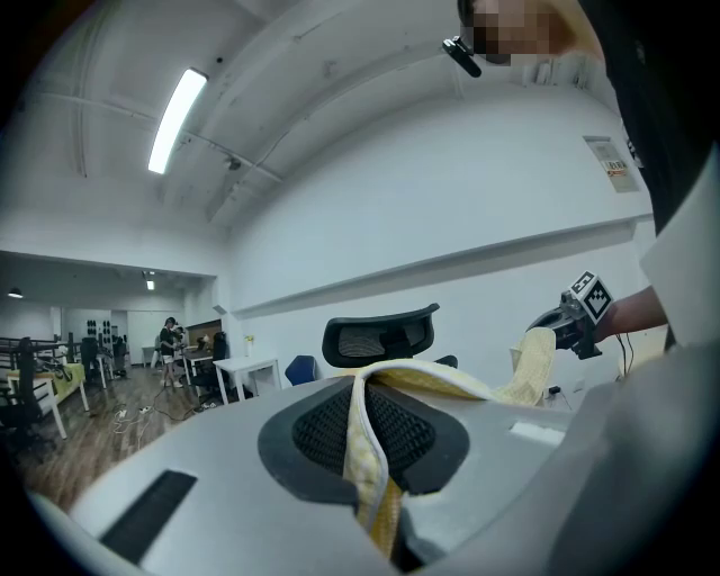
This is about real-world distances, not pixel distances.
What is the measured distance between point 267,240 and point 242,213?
1192mm

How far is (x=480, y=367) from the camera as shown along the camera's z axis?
3.226 feet

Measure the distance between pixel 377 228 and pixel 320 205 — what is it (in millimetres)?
733

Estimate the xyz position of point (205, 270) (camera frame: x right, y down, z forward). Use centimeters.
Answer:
(-264.7, -31.4, 231.5)

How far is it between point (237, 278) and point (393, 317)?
9.617ft

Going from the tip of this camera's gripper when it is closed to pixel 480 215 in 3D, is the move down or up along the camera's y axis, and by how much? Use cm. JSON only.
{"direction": "up", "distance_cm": 53.4}

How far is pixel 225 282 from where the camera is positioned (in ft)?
8.577

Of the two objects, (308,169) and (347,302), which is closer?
(347,302)

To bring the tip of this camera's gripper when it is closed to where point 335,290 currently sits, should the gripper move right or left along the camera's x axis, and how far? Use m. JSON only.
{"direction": "left", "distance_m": 0.239}

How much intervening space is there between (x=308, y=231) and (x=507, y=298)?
1.800 meters

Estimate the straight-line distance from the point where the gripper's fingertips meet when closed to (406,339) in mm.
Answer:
328

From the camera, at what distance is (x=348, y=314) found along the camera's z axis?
1534 mm

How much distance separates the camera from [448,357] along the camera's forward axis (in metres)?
0.505

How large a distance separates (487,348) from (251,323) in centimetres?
295.2

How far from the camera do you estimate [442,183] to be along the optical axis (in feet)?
3.436

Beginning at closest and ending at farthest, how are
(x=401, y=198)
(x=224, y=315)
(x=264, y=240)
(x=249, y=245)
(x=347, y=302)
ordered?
(x=401, y=198) → (x=347, y=302) → (x=264, y=240) → (x=249, y=245) → (x=224, y=315)

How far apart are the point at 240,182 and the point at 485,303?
2.971 metres

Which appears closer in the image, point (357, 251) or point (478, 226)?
point (478, 226)

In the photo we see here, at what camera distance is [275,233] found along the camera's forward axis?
196.0cm

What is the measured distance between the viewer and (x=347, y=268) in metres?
1.410

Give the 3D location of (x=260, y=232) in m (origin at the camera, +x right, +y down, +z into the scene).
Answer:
(-1.412, -0.804, 2.150)

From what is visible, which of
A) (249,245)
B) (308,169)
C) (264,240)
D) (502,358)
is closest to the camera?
(502,358)

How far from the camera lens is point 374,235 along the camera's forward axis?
1301 mm

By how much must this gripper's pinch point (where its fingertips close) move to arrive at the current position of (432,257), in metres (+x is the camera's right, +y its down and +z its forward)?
(0.475, -0.266, 0.964)

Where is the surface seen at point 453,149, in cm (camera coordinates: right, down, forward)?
(72.6, -108.4, 99.6)

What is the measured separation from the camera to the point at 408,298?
4.153 ft

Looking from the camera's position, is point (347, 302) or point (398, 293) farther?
point (347, 302)
